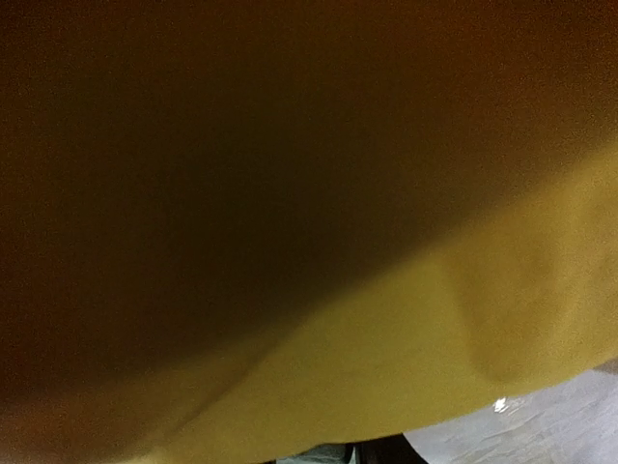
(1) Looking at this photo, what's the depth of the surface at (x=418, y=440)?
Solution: 0.111 m
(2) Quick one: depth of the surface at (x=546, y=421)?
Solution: 0.105 m
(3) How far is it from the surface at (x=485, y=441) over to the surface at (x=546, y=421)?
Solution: 0.031 m
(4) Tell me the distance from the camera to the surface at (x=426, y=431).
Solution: 0.107 m
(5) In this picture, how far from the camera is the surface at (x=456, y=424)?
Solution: 0.105 m
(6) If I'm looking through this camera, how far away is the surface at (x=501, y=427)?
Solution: 0.106 m
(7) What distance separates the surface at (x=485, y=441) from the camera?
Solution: 0.111 m
